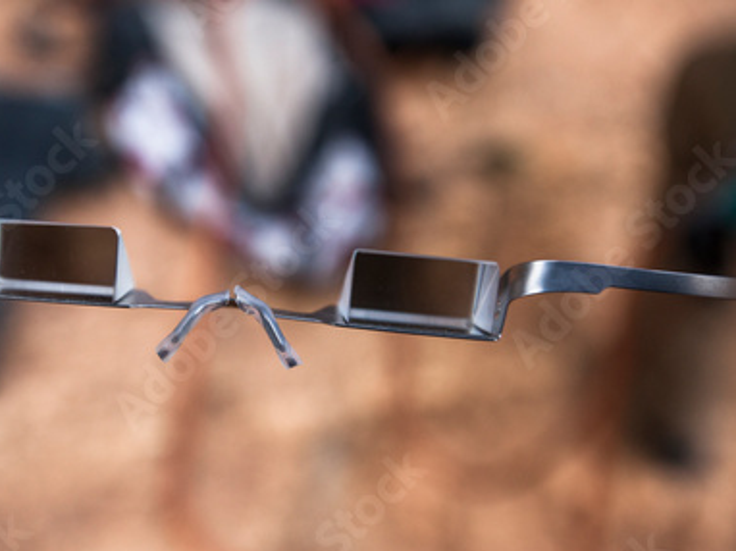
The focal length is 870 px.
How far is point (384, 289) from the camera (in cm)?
21.7
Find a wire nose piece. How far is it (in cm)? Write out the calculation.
Location: (224, 303)
Endpoints: (182, 320), (280, 326)
Size in the image = sqrt((280 - 182)^2 + (326 - 320)^2) = 98 px
Real size ≈ 2.3 cm
Depth = focal length * real size / size in the image = 870 * 2.3 / 98 = 20.4 cm
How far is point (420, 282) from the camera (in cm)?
21.2
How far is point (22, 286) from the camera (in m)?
0.219
